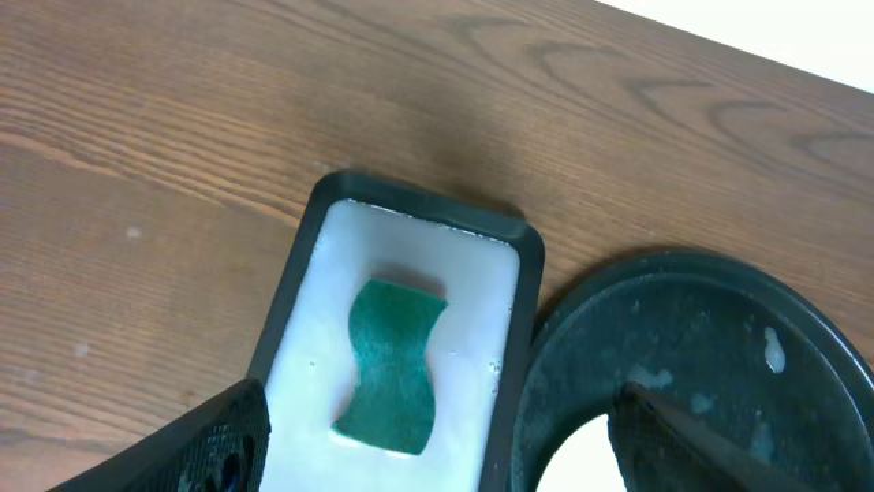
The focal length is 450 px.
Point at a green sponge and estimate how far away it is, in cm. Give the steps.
Pixel: (387, 421)
Opposite edges: (380, 447), (403, 287)
Size in pixels = sqrt((403 - 380)^2 + (447 - 287)^2) = 162 px
Physical size: about 11.2 cm
Distance from the camera = focal length * physical size / size in pixels = 450 * 11.2 / 162 = 31.1 cm
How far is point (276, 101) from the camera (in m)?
0.397
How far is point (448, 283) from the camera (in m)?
0.368
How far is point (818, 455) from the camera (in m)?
0.375
